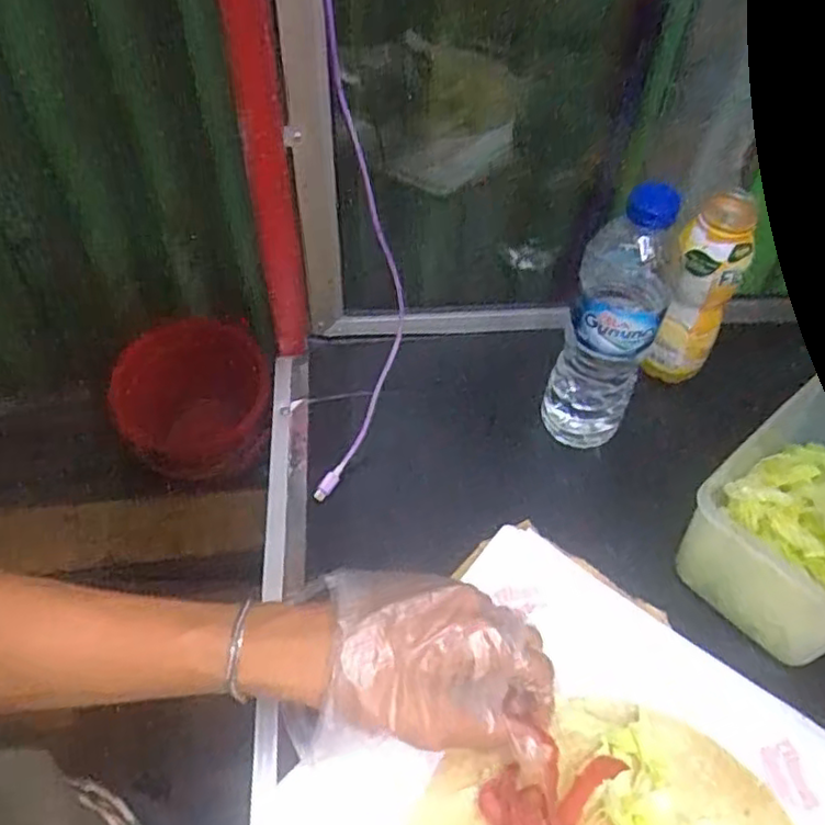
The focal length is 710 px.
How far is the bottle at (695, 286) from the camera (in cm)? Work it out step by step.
Opposite edges: (733, 191), (676, 383)
Real size ~ 16.9 cm
Apparent size = sqrt((733 - 676)**2 + (383 - 191)**2) = 200 px
Depth = focal length * real size / apparent size = 710 * 16.9 / 200 = 60.0 cm
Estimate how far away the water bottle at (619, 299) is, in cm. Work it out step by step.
Opposite edges: (652, 180), (575, 448)
Real size ~ 20.8 cm
Apparent size = sqrt((652 - 575)**2 + (448 - 180)**2) = 279 px
Depth = focal length * real size / apparent size = 710 * 20.8 / 279 = 52.9 cm
